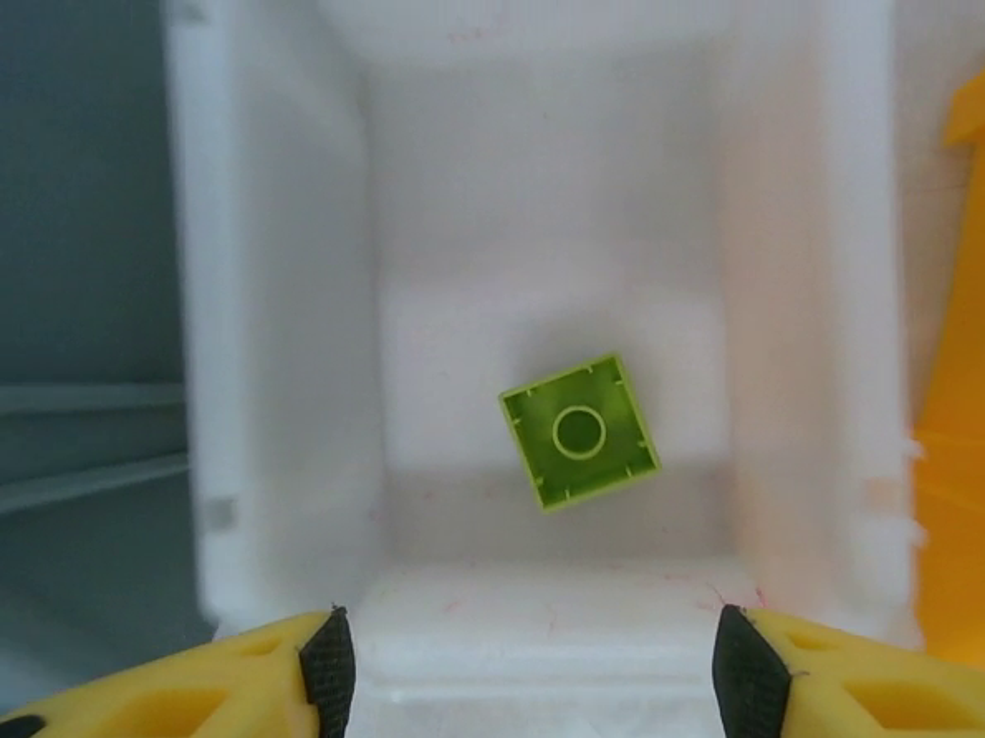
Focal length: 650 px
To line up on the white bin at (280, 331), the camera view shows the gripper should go up.
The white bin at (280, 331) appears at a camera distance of 5.0 inches.
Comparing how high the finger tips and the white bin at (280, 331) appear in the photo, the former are lower.
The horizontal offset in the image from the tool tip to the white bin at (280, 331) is 1.9 inches left.
